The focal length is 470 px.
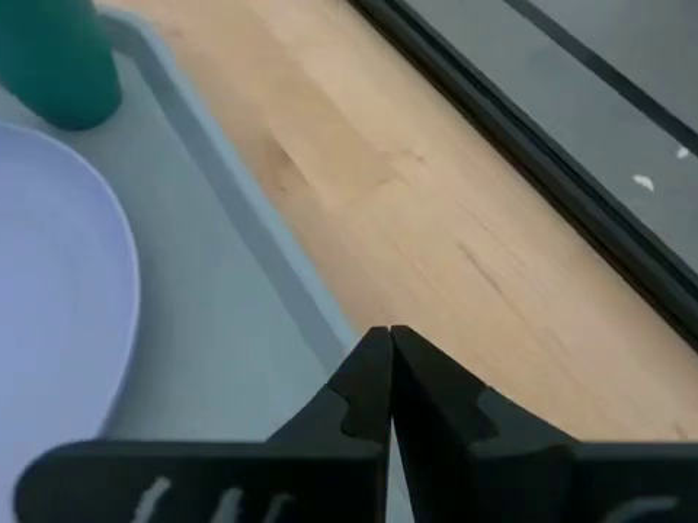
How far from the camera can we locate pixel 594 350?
246 millimetres

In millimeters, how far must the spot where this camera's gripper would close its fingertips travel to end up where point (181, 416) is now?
161

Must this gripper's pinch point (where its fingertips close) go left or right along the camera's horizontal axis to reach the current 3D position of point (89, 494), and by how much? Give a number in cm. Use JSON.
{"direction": "left", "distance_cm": 2.9}

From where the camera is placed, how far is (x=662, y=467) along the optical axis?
0.115 feet

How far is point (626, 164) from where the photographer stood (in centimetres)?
129.0

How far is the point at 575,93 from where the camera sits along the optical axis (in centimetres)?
141.2

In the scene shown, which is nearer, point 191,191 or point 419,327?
point 419,327

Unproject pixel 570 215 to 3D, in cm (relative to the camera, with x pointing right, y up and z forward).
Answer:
(12.9, 2.7, 27.5)

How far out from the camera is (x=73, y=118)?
294mm

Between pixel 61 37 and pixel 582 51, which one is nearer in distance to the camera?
pixel 61 37

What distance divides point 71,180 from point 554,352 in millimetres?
283

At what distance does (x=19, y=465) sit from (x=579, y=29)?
71.68 inches

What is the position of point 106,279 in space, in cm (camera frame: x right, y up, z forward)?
(-13.0, -1.0, 24.8)

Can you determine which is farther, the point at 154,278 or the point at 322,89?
the point at 322,89

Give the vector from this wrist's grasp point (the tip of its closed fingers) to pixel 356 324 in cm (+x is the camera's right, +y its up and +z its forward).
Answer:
(-0.5, -1.5, 14.2)

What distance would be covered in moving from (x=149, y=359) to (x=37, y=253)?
95mm

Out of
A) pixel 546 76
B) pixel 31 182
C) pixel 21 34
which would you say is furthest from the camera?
pixel 546 76

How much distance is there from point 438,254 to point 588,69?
150.7cm

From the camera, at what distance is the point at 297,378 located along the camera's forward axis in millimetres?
239

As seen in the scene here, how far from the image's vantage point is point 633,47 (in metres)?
1.501

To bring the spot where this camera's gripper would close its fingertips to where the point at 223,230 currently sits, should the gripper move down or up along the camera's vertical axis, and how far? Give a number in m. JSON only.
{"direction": "up", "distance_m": 0.037}

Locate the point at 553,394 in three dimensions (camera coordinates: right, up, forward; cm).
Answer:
(10.2, -6.7, 23.6)

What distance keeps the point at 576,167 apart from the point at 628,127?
4.299 ft

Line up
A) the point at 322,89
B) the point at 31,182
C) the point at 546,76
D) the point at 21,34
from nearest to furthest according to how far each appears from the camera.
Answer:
1. the point at 21,34
2. the point at 31,182
3. the point at 322,89
4. the point at 546,76

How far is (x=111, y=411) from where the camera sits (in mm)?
213

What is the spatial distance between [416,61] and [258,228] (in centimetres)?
16.7

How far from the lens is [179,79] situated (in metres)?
0.311
